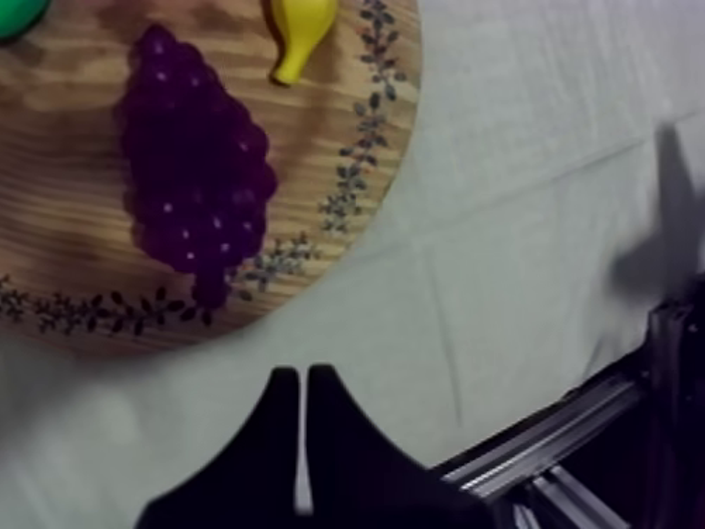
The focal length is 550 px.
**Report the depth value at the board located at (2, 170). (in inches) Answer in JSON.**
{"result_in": 10.2}

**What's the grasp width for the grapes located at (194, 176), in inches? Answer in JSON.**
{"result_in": 2.5}

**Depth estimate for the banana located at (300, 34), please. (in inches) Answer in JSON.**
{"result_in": 10.2}

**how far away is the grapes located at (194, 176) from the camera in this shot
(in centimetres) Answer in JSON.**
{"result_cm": 23.0}

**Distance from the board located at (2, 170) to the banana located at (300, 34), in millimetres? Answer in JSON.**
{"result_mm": 172}

